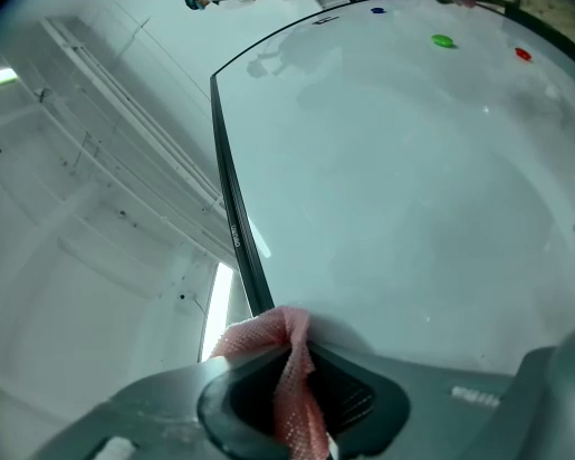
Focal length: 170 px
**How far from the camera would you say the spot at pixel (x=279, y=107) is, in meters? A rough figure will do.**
0.17 meters

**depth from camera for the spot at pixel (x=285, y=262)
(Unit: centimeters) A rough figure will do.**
12 centimeters

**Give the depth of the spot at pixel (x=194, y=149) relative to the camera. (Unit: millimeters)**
1931 millimeters

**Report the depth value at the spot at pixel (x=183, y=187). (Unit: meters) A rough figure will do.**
1.97 meters

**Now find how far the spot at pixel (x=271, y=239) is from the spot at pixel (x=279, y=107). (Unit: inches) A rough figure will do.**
6 inches

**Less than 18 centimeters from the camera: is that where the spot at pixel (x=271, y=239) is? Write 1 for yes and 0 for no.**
1

